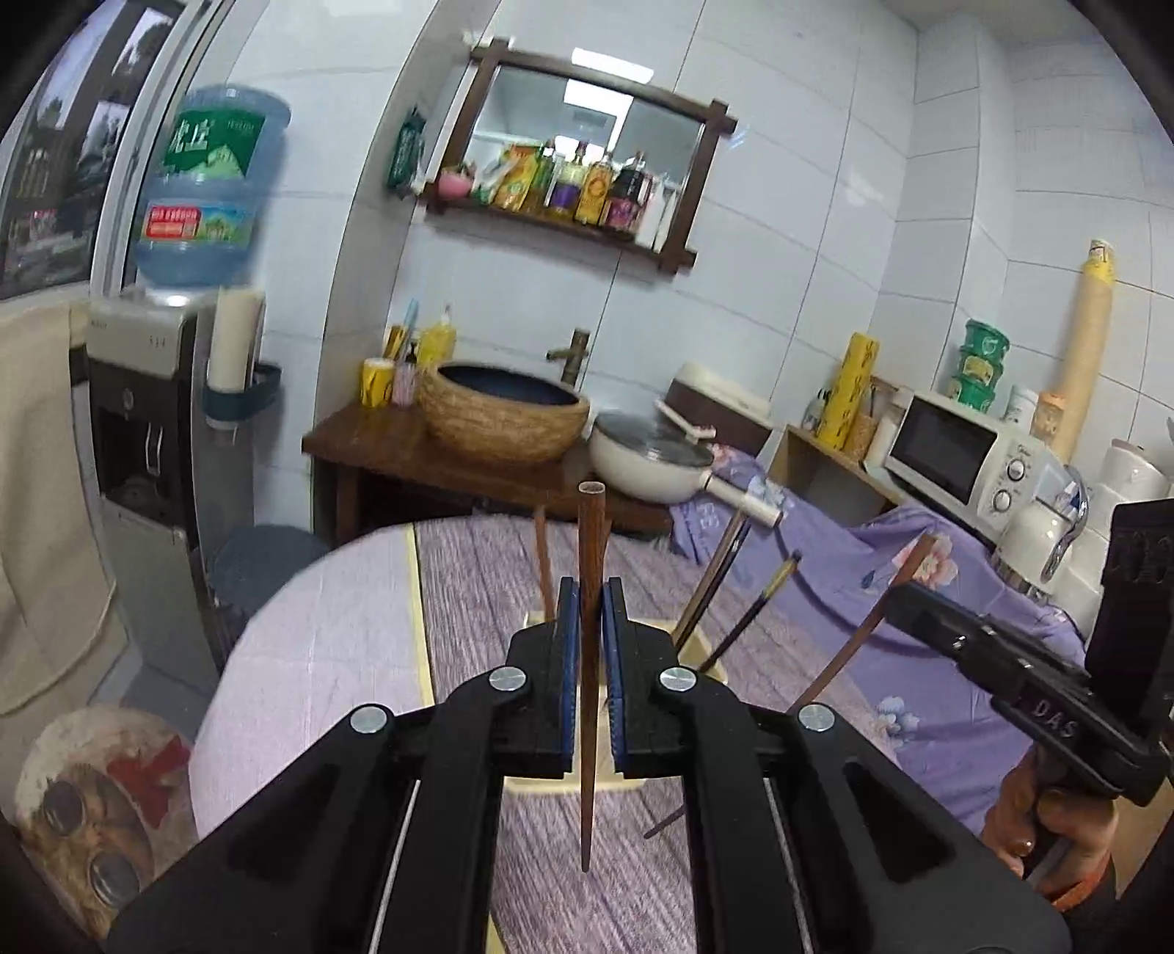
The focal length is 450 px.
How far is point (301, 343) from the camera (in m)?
0.756
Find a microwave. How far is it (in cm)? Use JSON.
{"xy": [976, 468], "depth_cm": 74.1}
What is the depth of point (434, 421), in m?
0.891
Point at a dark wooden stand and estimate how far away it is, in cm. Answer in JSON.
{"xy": [389, 442], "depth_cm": 87.5}
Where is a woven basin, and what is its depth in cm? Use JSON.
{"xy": [491, 412], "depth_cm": 83.0}
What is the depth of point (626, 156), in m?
1.026
